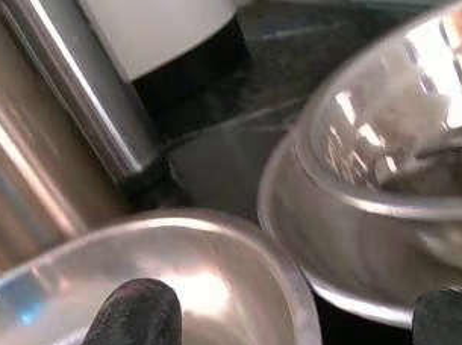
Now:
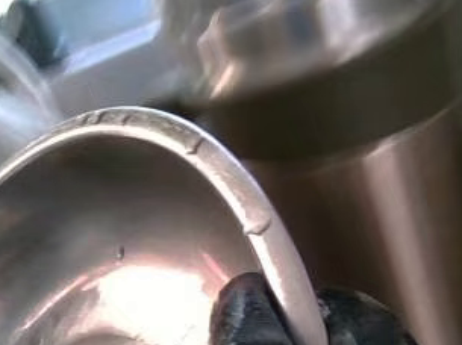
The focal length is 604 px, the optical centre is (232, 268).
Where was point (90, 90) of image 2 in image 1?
out of view
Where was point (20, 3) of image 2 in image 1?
out of view
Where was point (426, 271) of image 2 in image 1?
[19, 137]
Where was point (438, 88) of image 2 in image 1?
out of view
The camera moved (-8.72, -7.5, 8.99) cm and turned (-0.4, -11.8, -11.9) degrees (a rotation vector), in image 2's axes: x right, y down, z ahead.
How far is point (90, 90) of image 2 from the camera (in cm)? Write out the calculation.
Match in image 1: out of view, so can't triangulate
Estimated depth ≈ 47.2 cm
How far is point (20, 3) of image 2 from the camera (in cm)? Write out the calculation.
Match in image 1: out of view, so can't triangulate
Estimated depth ≈ 48.3 cm
